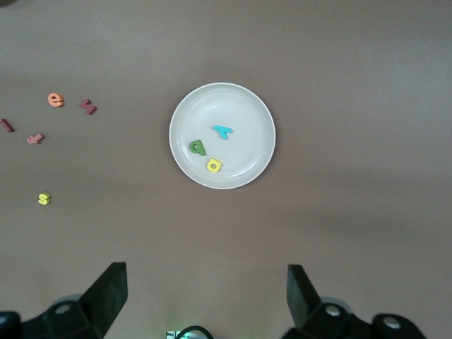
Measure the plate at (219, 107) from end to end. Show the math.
True size ~ 20.0 cm
Endpoints: (222, 82), (222, 188)
Apparent size = 188 - 82 = 106 px
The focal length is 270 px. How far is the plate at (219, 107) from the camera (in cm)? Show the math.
Distance = focal length * true size / apparent size = 270 * 20.0 / 106 = 50.9 cm
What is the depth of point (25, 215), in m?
0.615
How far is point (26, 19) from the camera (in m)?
0.505
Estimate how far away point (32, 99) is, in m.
0.543
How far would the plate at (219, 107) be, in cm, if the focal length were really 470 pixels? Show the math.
Distance = focal length * true size / apparent size = 470 * 20.0 / 106 = 88.7 cm
